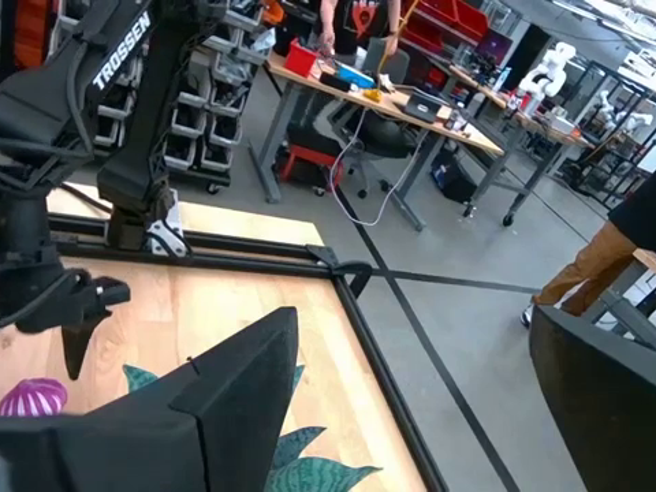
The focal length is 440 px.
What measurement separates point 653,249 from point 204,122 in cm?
254.2

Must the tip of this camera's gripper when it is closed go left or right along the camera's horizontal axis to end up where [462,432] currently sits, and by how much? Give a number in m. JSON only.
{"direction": "right", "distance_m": 0.566}

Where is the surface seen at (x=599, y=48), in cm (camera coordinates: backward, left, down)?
(-472.0, -309.7, -225.9)

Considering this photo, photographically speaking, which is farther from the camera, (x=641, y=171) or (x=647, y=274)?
(x=641, y=171)

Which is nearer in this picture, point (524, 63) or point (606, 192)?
point (524, 63)

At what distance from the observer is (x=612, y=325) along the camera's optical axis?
8.438ft

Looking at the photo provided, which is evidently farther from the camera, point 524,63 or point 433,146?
point 524,63

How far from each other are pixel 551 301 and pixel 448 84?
2108mm

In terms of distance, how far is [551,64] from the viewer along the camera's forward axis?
3292mm

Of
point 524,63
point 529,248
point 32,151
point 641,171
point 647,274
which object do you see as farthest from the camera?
point 641,171

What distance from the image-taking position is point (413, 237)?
3.21 meters

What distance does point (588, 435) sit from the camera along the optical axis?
76mm

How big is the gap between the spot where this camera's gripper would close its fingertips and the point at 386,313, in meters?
2.27

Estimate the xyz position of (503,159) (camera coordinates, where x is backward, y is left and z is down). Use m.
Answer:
(-3.541, -1.465, -0.722)

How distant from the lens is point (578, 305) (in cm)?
278.9

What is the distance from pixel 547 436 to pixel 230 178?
86.86 inches

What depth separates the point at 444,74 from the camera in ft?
13.71

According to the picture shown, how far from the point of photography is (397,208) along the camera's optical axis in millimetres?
3519

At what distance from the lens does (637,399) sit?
6.3cm

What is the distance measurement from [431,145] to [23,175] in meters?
3.22

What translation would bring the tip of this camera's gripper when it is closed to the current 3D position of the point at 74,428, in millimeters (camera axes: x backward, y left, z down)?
(67, 43, -3)

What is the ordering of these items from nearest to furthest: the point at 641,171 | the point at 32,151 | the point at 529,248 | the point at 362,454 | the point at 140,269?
the point at 32,151 < the point at 362,454 < the point at 140,269 < the point at 529,248 < the point at 641,171

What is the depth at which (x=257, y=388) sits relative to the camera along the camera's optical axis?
3.15 inches

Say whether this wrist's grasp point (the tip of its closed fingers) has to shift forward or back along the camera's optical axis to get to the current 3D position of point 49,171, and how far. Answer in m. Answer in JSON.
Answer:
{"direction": "forward", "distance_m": 0.288}

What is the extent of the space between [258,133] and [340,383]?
117.39 inches

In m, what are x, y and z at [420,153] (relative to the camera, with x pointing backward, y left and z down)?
(-3.398, -0.727, -0.721)

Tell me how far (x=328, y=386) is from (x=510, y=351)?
2166 mm
